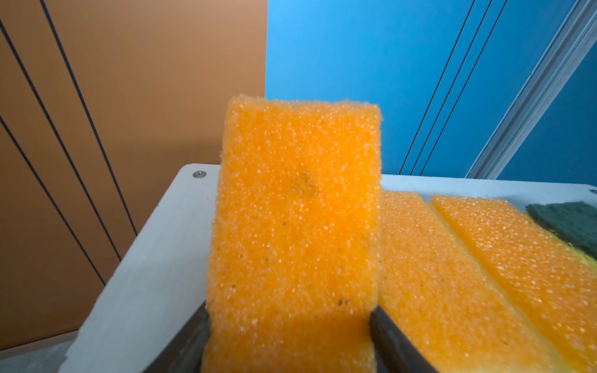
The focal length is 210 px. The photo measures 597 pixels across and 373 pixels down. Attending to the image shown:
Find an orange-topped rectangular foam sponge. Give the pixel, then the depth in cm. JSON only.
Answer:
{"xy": [296, 209], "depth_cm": 8.2}

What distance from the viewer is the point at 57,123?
0.726ft

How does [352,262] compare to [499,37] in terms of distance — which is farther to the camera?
[499,37]

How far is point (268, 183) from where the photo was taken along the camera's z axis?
8.4 centimetres

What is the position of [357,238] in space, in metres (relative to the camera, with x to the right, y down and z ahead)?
(0.022, 0.018, 0.082)

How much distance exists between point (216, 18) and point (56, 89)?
0.179 metres

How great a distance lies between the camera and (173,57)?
8.97 inches

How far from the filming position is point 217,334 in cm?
7.4

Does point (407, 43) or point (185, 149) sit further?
point (407, 43)

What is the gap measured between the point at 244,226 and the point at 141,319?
0.249 feet

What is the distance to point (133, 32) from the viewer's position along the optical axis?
0.672 ft

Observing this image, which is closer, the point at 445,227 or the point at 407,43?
the point at 445,227

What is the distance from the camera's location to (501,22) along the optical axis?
371mm

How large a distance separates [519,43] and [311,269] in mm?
592

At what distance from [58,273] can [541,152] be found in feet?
3.126

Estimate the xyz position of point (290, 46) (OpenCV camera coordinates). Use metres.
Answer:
(-0.012, -0.167, 0.269)

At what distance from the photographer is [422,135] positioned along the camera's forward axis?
456 mm

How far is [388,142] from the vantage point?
0.432 meters
